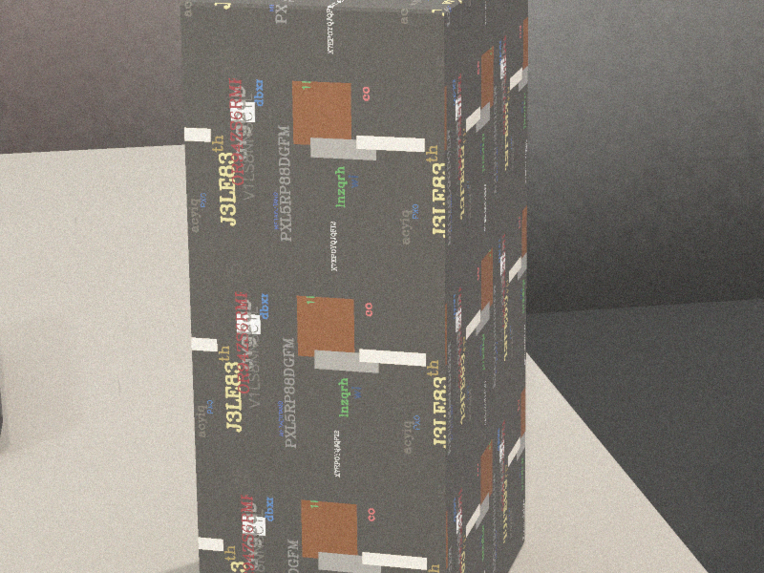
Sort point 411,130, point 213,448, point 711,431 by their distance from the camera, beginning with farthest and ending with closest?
point 711,431 → point 213,448 → point 411,130

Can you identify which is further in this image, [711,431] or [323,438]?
[711,431]

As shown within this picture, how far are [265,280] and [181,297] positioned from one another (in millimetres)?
364

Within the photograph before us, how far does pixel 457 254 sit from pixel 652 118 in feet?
10.141

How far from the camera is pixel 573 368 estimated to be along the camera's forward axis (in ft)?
11.210

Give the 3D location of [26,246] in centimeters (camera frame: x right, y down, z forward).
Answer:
(-15.2, -1.7, 101.3)

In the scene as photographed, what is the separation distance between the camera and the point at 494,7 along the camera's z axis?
600 mm

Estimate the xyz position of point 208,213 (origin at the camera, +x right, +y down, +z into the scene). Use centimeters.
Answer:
(-4.2, -1.8, 57.5)

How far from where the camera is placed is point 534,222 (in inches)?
143.35

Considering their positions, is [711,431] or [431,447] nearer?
[431,447]

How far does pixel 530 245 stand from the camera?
143.72 inches

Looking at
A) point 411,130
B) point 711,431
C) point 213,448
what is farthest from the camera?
point 711,431

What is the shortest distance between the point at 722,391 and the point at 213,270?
109.62 inches

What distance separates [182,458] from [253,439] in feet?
0.571

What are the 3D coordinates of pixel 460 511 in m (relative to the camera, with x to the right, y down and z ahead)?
(0.020, 0.057, 0.598)

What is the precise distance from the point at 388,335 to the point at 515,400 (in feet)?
0.317

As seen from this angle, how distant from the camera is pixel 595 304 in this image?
3697 mm

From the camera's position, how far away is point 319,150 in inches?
22.18

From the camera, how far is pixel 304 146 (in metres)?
0.564

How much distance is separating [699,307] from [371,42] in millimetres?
3195

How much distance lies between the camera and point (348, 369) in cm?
57.7

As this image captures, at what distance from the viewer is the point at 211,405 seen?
0.589 m
